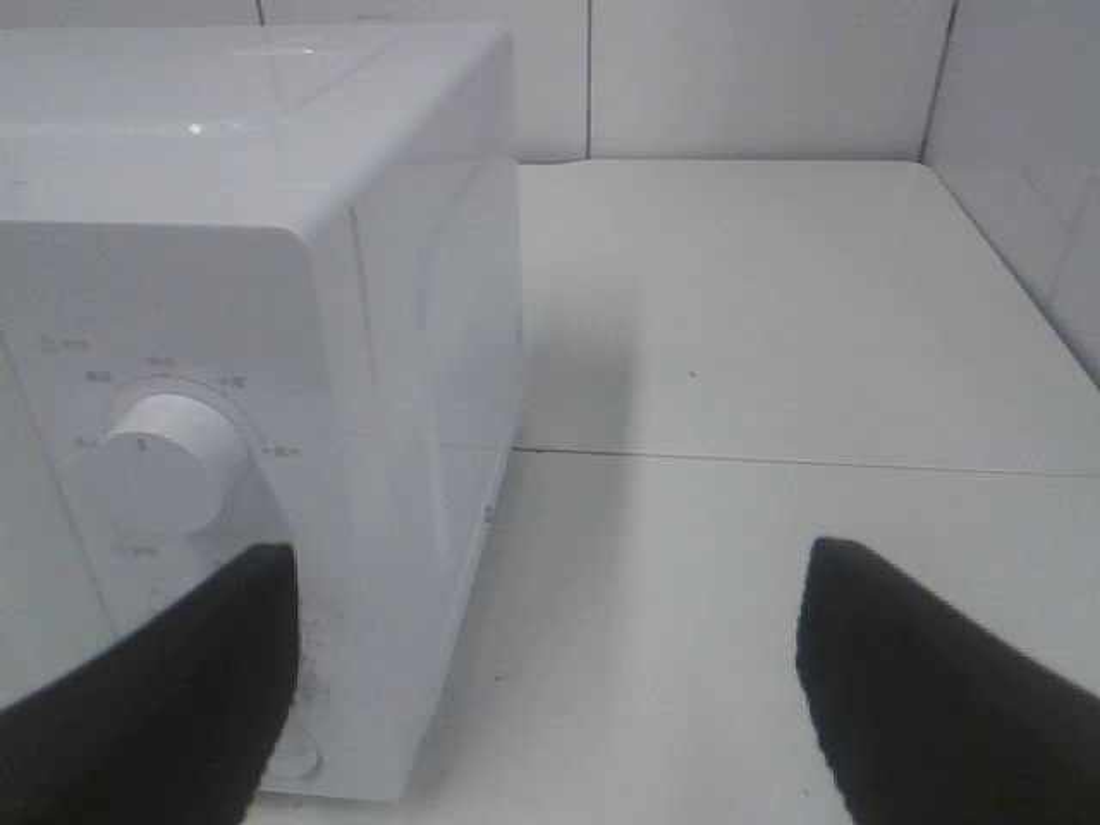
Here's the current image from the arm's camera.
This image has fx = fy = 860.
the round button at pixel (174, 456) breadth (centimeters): 3.5
